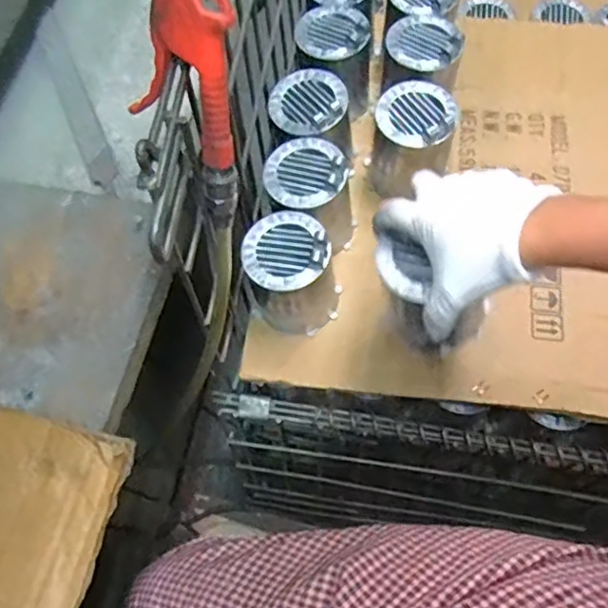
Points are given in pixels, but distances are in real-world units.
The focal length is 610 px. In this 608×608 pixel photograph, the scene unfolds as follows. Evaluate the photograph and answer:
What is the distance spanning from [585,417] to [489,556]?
23.2cm

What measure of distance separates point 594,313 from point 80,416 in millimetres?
530

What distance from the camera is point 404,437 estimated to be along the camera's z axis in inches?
27.20

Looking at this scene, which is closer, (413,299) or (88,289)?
(88,289)

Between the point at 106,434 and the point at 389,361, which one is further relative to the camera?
the point at 389,361

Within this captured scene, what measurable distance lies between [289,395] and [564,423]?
299 mm

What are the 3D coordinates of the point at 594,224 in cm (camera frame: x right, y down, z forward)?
(18.1, -4.9, 38.3)

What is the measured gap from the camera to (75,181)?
1.801ft

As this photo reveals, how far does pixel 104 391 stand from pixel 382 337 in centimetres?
35.1

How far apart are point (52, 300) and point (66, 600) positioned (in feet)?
0.629

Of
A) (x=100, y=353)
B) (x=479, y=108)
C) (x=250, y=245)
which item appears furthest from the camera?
(x=479, y=108)

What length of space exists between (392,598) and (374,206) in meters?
0.447

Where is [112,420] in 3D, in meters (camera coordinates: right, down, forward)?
(-0.123, 0.075, 0.395)

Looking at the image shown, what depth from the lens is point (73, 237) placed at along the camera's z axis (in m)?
0.445

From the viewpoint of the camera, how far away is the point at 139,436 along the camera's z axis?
84.1 centimetres

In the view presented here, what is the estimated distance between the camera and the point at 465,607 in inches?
16.56

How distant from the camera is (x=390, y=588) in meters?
0.445

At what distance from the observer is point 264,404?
702mm

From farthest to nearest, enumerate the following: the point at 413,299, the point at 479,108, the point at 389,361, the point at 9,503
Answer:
the point at 479,108, the point at 389,361, the point at 413,299, the point at 9,503

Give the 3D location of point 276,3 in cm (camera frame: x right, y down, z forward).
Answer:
(-3.1, -34.9, 71.3)

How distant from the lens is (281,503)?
39.42 inches

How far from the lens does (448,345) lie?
1.858ft

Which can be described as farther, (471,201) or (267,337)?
(267,337)
